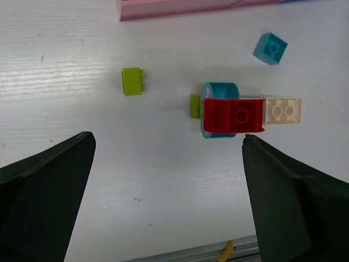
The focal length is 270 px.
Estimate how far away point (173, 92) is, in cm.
35.2
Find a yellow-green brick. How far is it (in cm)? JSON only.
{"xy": [133, 81], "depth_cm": 30.8}
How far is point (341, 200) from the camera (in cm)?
6.0
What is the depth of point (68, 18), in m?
0.313
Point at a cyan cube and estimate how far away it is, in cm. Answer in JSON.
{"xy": [270, 48], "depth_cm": 36.9}
